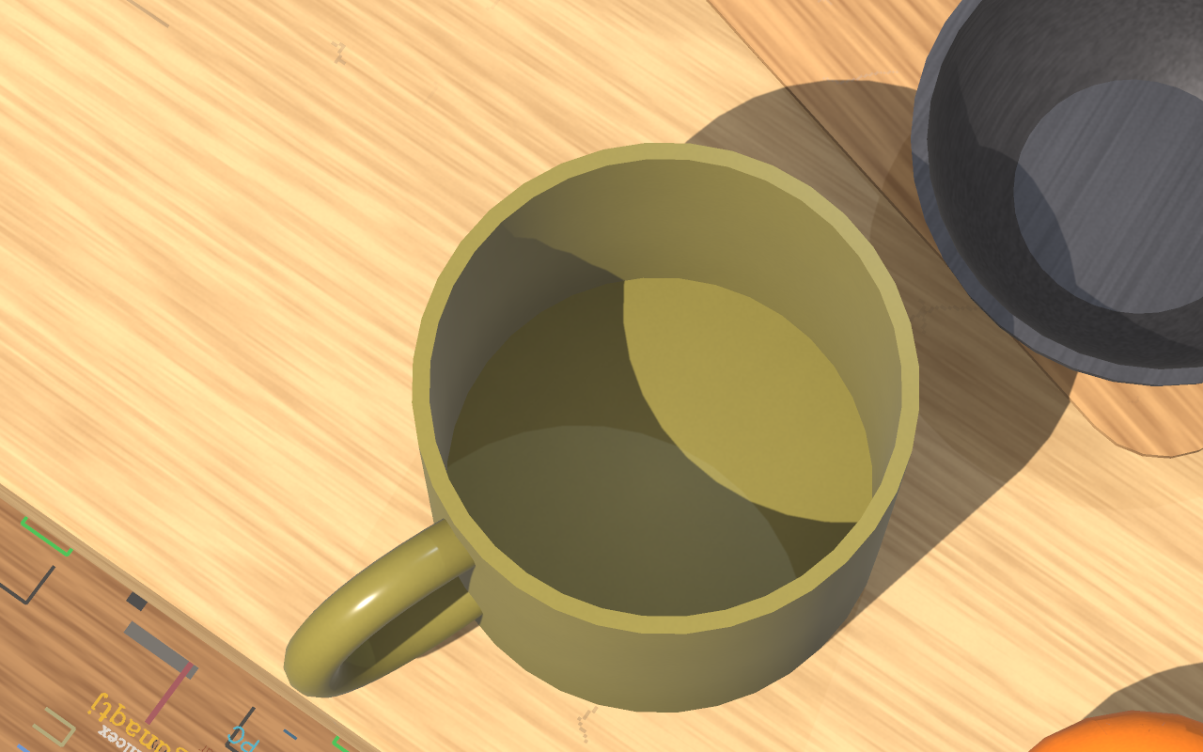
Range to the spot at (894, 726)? ~71.9 centimeters
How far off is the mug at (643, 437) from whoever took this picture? ~72.9 centimeters
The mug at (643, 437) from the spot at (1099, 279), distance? ~9.2 centimeters
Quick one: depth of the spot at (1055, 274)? ~73.6 centimeters
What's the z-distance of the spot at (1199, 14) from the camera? ~73.7 centimeters
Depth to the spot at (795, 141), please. ~74.9 centimeters
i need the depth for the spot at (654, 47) ~75.4 centimeters
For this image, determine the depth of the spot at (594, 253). ~71.5 centimeters
